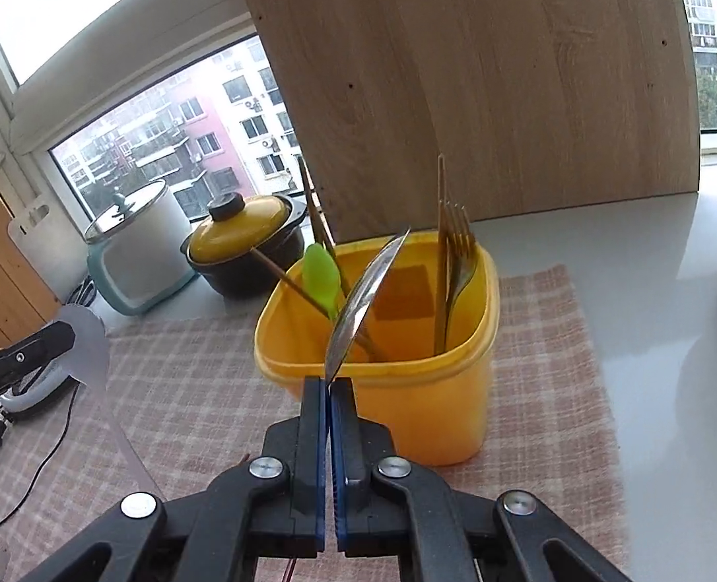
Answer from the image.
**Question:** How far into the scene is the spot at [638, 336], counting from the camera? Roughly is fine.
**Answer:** 12 in

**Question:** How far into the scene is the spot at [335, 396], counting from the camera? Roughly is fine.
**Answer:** 4 in

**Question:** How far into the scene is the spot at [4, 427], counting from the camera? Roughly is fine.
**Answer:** 18 in

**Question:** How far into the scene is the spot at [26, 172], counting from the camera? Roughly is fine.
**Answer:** 25 in

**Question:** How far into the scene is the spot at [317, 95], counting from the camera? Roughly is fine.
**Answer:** 18 in

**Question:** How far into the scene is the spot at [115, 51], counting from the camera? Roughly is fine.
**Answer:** 18 in

